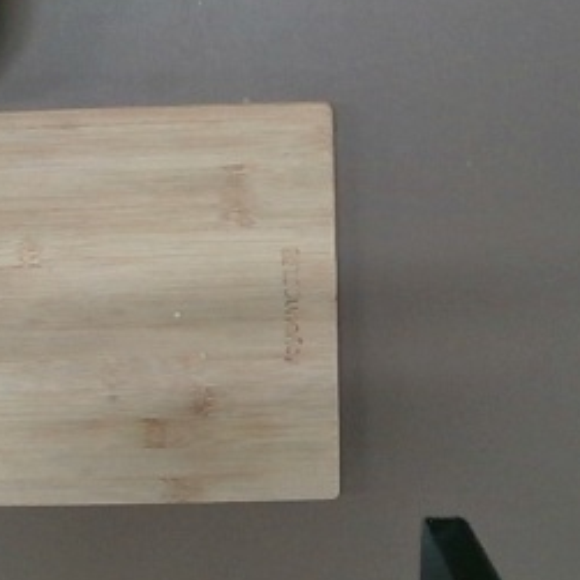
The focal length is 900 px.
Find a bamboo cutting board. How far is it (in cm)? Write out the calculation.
Position in the image: (139, 257)
Opposite edges: (62, 112), (68, 503)
Size in pixels = √((68 - 62)² + (503 - 112)²) = 391 px
Real size ≈ 23.7 cm
Distance = focal length × real size / size in pixels = 900 × 23.7 / 391 = 54.6 cm
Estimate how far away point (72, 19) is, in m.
0.524
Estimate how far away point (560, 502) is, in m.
0.549
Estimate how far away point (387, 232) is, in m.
0.533
